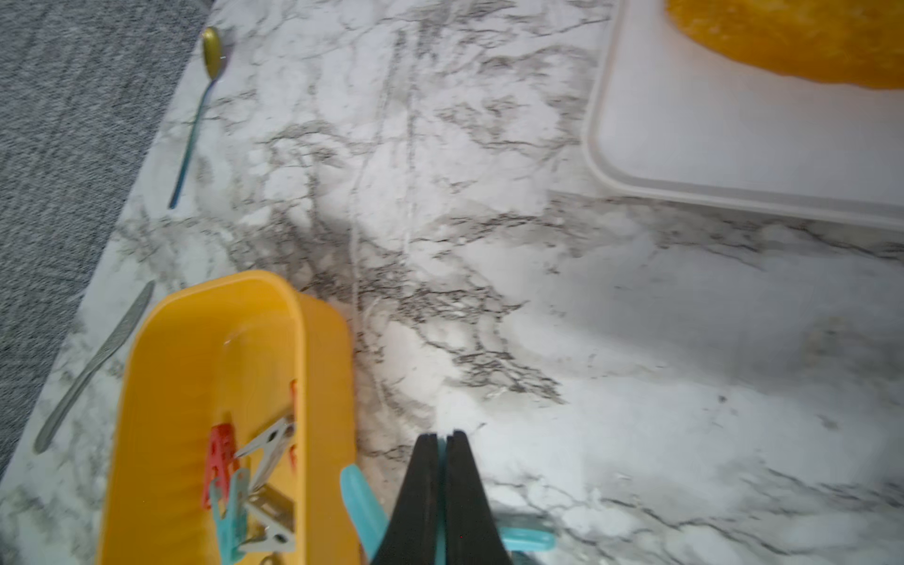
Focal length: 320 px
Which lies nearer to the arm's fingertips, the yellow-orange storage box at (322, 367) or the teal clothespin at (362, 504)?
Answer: The teal clothespin
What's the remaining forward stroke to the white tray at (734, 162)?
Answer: 4.7in
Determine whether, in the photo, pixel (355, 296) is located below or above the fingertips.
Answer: Above
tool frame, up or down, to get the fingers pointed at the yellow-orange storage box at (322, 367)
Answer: Down
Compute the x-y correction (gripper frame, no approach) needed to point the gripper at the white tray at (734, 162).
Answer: Right by 6.3in; up by 2.4in
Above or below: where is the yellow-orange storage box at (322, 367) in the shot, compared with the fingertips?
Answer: Above
